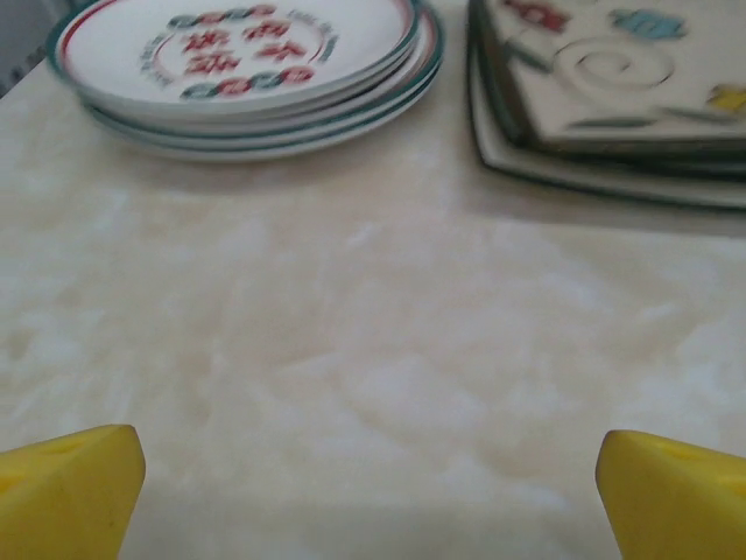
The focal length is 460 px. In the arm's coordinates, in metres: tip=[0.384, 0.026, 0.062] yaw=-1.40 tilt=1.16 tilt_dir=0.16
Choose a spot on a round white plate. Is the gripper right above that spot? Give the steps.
Round white plate: pixel (164, 58)
Going straight down, the gripper lands at: (366, 512)
Error right in the image ≈ -0.104 m
Error up in the image ≈ 0.204 m
Image right, in the arm's axes = (cos(yaw), sin(yaw)) = (cos(-1.40), sin(-1.40)) = (0.170, -0.985)
Image up, in the arm's axes = (-sin(yaw), cos(yaw)) = (0.985, 0.170)
Move = error right × image right + error up × image up = -0.104 × (0.170, -0.985) + 0.204 × (0.985, 0.170) = (0.183, 0.137) m
Target = tip + move = (0.384, 0.026) + (0.183, 0.137) = (0.567, 0.163) m
Distance to move = √(0.183² + 0.137²) = 0.229 m
Lined up (within 0.02 m)? 0.229 ≥ 0.02, so no
